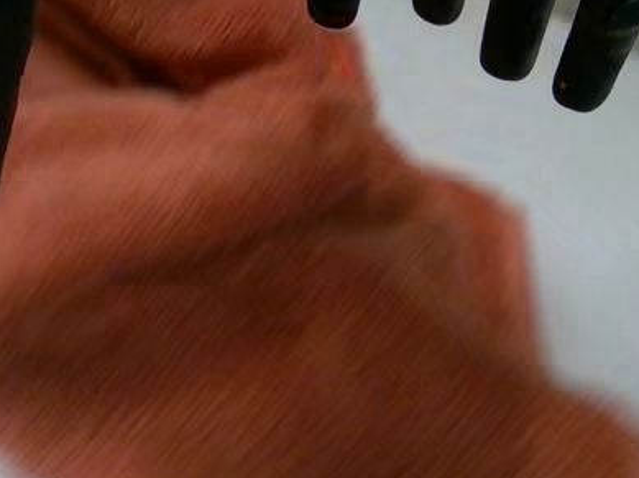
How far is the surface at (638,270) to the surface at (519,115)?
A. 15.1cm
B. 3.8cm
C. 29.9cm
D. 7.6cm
A
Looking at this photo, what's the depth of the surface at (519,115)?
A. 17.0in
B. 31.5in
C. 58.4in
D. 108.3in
A
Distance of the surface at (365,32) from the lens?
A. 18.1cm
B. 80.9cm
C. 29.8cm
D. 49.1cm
D
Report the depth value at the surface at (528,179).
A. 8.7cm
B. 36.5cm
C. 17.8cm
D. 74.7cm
B
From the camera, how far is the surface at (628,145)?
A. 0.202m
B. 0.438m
B
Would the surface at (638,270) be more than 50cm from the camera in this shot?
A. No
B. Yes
A
